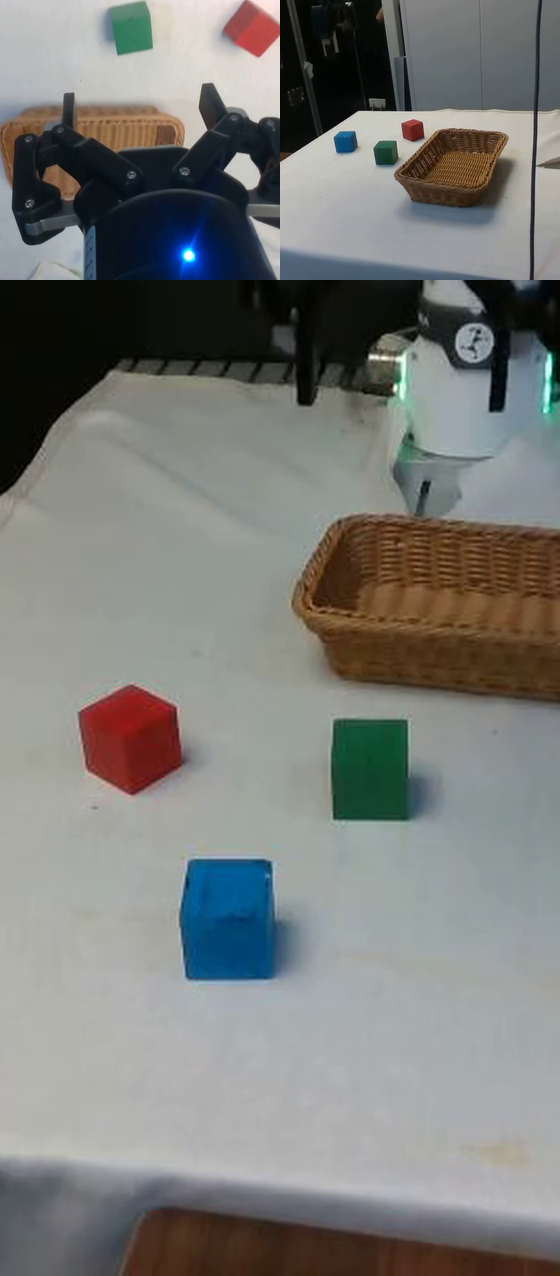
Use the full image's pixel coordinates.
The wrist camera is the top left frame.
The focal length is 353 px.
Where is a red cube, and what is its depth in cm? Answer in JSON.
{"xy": [254, 28], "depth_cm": 47.3}
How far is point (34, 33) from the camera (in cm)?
52.0
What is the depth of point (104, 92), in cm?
58.7
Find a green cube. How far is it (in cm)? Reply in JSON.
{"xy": [132, 28], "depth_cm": 47.1}
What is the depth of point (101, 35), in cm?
52.4
